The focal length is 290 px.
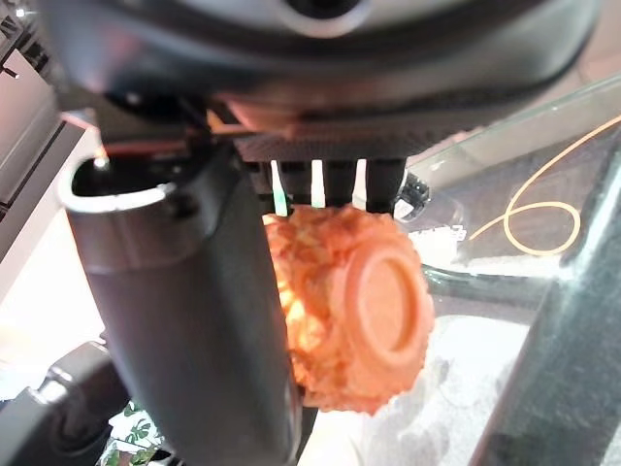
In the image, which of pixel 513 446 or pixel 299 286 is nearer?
pixel 299 286

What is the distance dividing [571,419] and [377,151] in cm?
23.4

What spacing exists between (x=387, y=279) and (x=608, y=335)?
0.192 m

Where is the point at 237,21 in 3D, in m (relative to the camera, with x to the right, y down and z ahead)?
(-0.010, -0.030, 0.040)

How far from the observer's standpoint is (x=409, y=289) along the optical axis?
0.115 metres

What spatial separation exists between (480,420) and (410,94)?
29.2 centimetres

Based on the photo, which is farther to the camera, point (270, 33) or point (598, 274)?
point (598, 274)

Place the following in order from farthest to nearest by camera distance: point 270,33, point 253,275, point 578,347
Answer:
point 578,347 > point 253,275 > point 270,33

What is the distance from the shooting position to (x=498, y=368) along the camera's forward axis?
0.252 meters

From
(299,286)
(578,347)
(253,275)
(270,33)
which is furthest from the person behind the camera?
(578,347)

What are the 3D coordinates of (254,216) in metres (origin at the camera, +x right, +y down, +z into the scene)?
(-0.012, -0.005, 0.061)

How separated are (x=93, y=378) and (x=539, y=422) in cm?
26.7

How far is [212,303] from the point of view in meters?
0.055

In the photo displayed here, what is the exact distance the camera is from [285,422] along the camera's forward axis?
0.078 metres

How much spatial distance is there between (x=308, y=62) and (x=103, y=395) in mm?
124

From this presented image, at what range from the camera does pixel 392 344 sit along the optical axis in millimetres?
107

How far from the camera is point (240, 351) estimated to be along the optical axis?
0.061m

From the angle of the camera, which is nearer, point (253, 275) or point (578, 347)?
point (253, 275)

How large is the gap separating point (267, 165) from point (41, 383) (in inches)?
4.54

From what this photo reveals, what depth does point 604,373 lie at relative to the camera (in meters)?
0.184

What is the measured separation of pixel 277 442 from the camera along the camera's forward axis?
0.253 feet

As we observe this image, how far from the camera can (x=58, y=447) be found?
0.313 feet

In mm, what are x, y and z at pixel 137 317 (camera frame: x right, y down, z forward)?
(-31, 14, 53)
